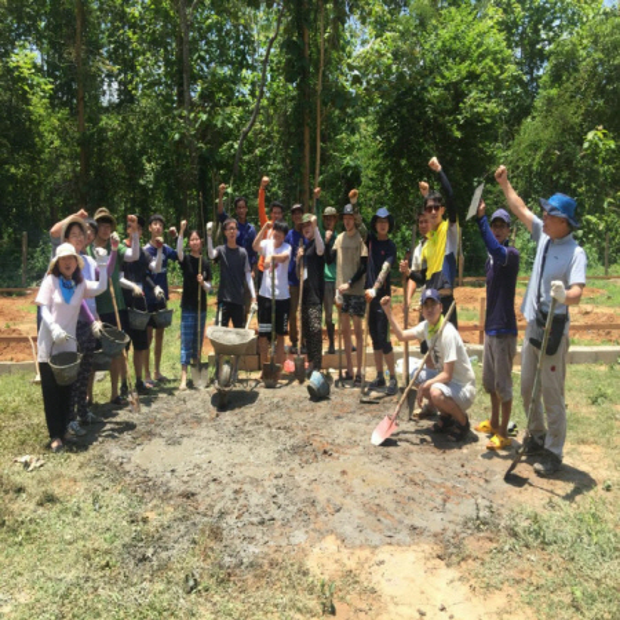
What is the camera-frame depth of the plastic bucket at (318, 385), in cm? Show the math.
Opposite edges: (318, 370), (318, 401)
True size across the line of sight ≈ 31.3 cm
Apparent size = 401 − 370 = 31 px
Focal length ≈ 630 px
Depth = focal length × true size ÷ apparent size = 630 × 31.3 ÷ 31 = 636.1 cm
